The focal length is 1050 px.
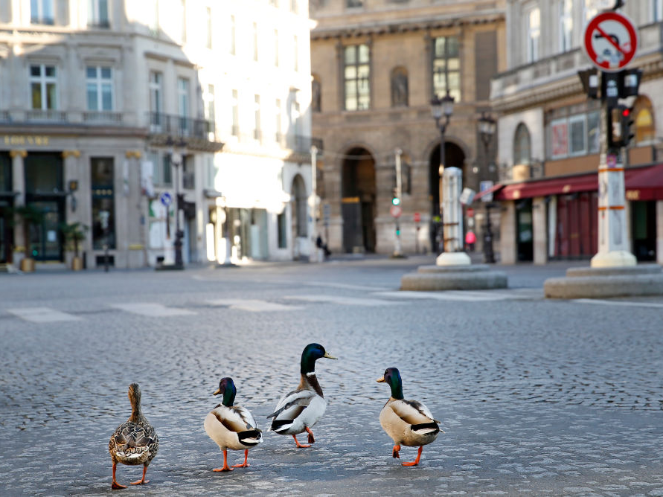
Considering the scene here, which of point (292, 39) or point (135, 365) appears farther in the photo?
point (292, 39)

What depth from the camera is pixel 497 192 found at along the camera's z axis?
141ft

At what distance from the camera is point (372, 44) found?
76829 mm

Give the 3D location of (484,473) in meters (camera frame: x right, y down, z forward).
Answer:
(0.70, 1.03, 4.82)

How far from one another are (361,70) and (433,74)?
212 inches

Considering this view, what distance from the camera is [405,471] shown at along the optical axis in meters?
4.90

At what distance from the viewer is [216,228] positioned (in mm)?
56437

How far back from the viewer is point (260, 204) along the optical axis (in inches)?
2371

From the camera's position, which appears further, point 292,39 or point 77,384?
point 292,39

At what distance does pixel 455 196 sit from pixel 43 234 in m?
31.9

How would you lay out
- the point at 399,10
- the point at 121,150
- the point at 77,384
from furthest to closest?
the point at 399,10 → the point at 121,150 → the point at 77,384

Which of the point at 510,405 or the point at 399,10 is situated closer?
the point at 510,405

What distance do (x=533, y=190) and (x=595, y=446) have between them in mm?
35621

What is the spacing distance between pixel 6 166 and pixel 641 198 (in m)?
29.9

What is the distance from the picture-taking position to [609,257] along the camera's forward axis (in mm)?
17212

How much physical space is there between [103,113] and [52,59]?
136 inches

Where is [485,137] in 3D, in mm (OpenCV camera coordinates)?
(6705, -4843, 45786)

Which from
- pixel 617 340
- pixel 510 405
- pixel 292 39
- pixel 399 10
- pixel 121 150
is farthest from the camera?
pixel 399 10

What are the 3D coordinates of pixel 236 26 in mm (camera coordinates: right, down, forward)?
(-5292, -12437, 58816)

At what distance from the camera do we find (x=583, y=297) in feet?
56.5

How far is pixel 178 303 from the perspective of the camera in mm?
18798

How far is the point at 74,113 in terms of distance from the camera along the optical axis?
5000cm

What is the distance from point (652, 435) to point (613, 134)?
11463 mm
